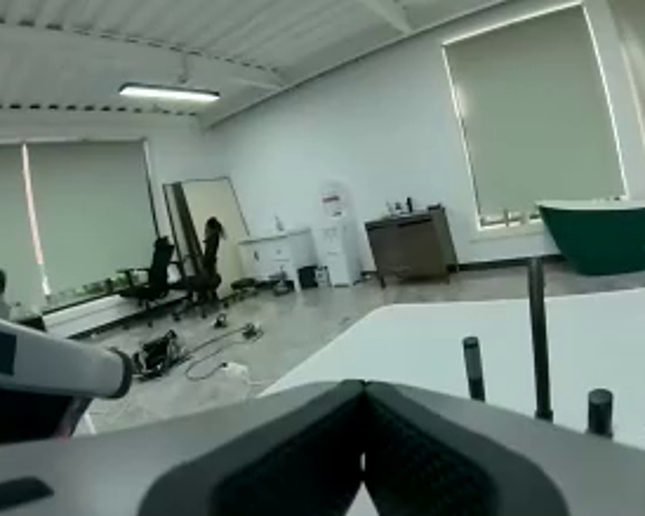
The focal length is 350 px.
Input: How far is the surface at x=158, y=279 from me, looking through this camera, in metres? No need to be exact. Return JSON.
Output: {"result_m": 4.79}
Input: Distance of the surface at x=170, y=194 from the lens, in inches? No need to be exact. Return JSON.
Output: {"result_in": 209}
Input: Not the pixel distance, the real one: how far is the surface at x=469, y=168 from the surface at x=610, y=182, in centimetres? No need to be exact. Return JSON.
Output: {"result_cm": 155}
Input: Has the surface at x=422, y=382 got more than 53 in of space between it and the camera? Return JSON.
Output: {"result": false}
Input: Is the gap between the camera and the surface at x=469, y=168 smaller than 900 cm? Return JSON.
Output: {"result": true}
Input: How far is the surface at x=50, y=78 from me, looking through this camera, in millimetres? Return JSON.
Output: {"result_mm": 3149}
